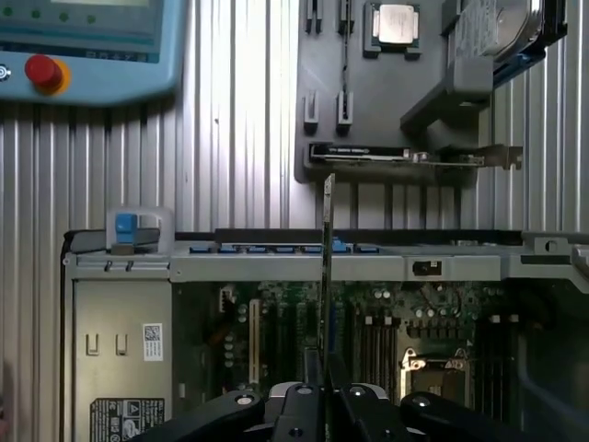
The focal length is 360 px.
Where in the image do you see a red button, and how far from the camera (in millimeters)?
(45, 73), 348 millimeters

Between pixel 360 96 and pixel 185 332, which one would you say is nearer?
pixel 185 332

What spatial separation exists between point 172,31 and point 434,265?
34.3cm

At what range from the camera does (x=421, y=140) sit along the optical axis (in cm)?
40.8

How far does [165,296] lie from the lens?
0.802 ft

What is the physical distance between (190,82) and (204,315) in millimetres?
259

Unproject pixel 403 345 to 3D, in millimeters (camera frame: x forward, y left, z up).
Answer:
(396, -121, -132)

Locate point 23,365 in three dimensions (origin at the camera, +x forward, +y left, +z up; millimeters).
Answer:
(400, 302, -156)

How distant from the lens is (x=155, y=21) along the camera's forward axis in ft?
1.235

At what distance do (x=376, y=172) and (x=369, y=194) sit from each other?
0.086ft

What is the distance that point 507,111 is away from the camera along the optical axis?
0.419 meters

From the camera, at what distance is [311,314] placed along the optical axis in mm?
392

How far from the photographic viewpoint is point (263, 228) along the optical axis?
15.66 inches

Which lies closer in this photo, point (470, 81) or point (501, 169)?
point (470, 81)

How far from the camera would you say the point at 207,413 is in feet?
0.283

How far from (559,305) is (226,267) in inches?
12.27

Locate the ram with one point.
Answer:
(327,267)

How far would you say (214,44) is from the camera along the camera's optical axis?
1.350 feet

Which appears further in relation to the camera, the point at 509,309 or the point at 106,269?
the point at 509,309
